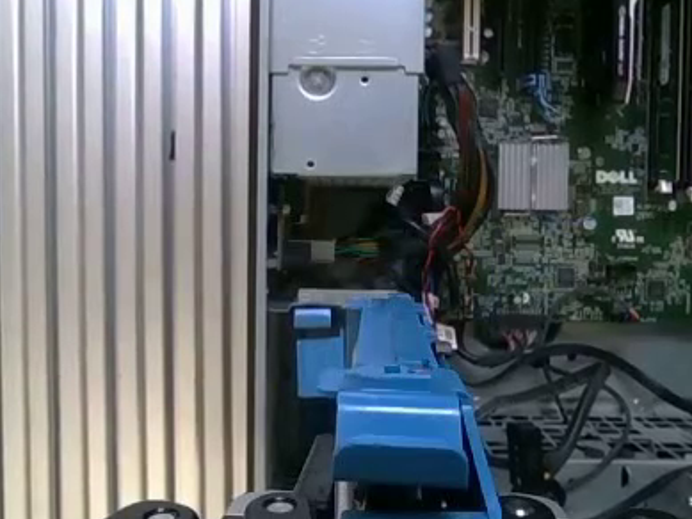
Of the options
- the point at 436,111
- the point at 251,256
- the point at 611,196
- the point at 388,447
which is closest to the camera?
the point at 388,447

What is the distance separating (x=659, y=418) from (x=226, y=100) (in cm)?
34.7

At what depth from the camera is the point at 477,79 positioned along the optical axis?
1.433 feet

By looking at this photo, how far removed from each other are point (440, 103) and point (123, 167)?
0.208 metres

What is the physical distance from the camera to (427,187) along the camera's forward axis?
1.394ft

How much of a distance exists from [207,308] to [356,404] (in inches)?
14.28

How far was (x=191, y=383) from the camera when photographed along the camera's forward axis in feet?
1.527

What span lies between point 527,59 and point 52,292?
0.339m

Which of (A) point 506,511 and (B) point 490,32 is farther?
(B) point 490,32

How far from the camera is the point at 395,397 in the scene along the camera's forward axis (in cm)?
11.6

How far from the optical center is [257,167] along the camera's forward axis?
11.58 inches

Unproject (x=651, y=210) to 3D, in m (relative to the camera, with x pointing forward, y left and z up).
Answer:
(0.447, -0.193, 0.031)

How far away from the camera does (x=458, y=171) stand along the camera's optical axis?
407mm

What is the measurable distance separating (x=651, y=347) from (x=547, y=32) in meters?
0.215

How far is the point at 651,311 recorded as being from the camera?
0.452 m

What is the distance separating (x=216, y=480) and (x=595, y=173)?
0.317 metres

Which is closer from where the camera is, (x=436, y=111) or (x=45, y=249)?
(x=436, y=111)

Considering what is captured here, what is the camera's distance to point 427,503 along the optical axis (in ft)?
0.359

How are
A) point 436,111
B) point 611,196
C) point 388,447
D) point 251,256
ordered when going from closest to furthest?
point 388,447 → point 251,256 → point 436,111 → point 611,196

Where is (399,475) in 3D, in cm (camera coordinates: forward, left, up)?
(10.6, -0.8, -3.2)

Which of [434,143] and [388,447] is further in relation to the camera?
[434,143]

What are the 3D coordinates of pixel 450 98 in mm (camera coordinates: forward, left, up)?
(375, -56, 86)

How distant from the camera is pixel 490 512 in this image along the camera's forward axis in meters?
0.105
